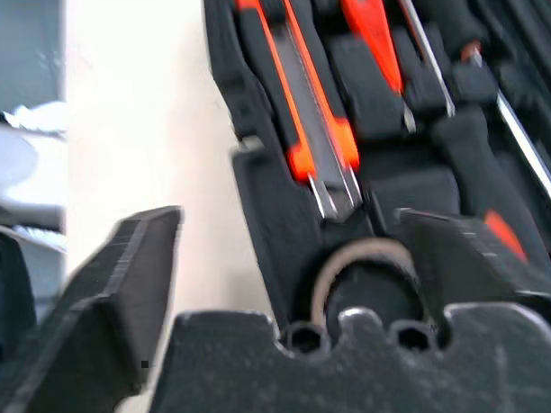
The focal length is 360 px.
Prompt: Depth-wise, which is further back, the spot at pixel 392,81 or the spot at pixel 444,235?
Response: spot at pixel 392,81

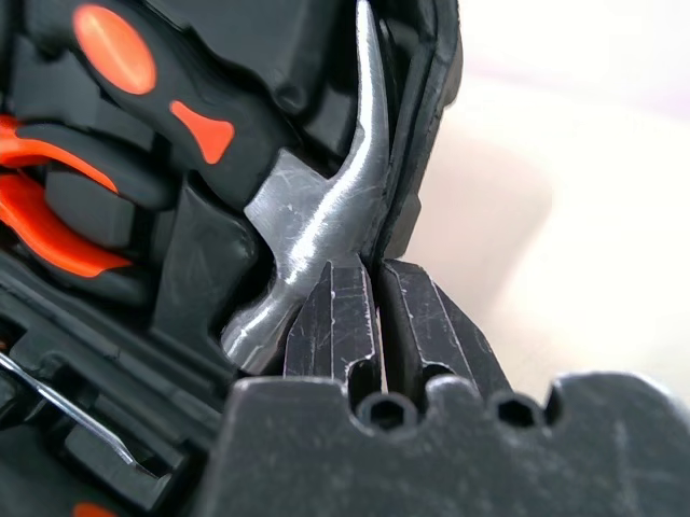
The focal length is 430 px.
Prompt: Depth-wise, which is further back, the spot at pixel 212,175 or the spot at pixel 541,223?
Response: spot at pixel 541,223

